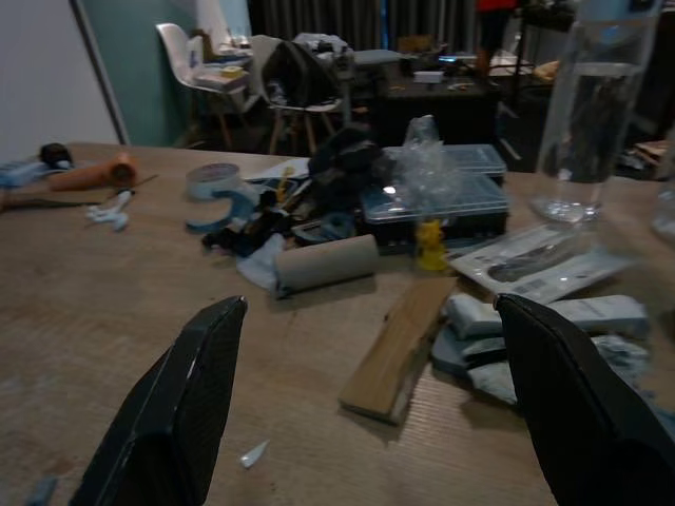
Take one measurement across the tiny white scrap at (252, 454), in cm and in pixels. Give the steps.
Real span: about 2.1 cm
Edges: (242, 465), (266, 441)
Apparent span = sqrt((266 - 242)^2 + (465 - 441)^2) = 34 px
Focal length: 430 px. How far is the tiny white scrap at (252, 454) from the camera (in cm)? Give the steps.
Depth = focal length * real span / apparent span = 430 * 2.1 / 34 = 26.6 cm
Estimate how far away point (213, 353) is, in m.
0.085
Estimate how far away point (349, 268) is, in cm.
41.6
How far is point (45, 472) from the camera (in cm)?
27.8
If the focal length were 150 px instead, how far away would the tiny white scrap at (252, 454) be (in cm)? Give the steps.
Depth = focal length * real span / apparent span = 150 * 2.1 / 34 = 9.3 cm
